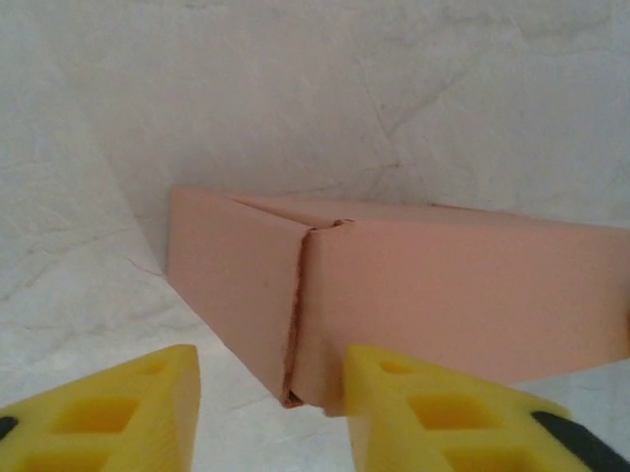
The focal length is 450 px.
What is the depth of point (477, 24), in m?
0.245
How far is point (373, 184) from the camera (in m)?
0.230
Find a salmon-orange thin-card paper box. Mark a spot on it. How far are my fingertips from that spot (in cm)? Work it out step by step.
Where the fingertips would meet: at (271, 368), depth ~ 9.3 cm
Salmon-orange thin-card paper box: at (495, 296), depth ~ 12.2 cm
Ahead = object depth - fingertip depth = 12.2 - 9.3 = 2.9 cm
Right of the fingertips ~ 6.1 cm
Down from the fingertips ~ -0.8 cm
Distance = sqrt(ahead**2 + right**2 + down**2) = sqrt(2.9**2 + 6.1**2 + (-0.8)**2) = 6.8 cm
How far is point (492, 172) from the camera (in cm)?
27.0
